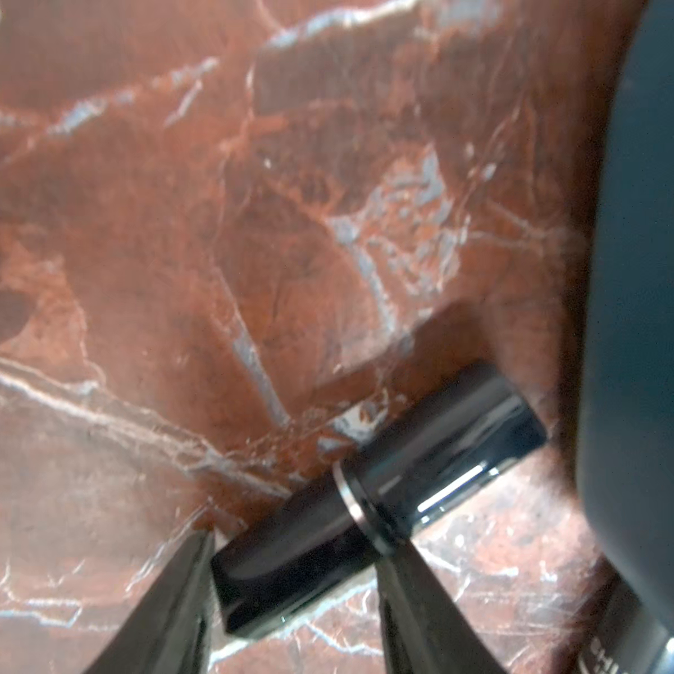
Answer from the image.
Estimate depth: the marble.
72 mm
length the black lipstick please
79 mm
